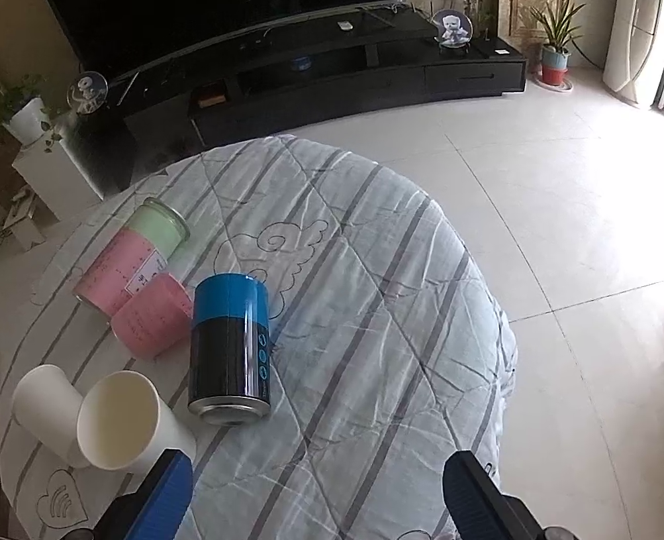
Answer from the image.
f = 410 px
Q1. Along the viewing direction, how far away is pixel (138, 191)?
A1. About 52.4 cm.

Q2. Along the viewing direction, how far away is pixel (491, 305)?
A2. About 36.4 cm.

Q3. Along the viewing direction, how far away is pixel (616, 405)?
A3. About 89.0 cm.

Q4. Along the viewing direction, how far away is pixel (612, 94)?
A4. About 183.3 cm.

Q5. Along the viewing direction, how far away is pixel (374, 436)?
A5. About 28.5 cm.

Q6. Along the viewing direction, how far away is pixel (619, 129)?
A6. About 161.5 cm.

